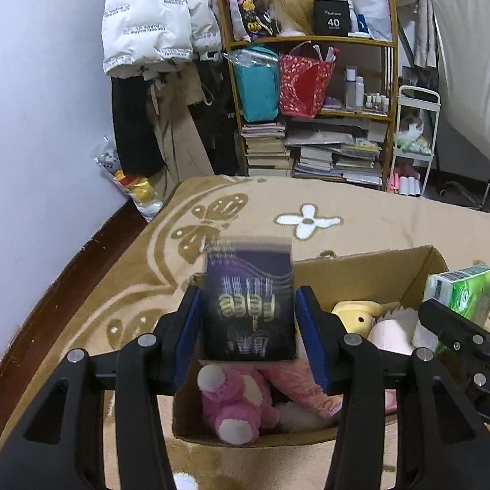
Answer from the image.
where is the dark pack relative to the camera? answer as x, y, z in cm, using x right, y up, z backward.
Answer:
(0.0, -3.6, -10.6)
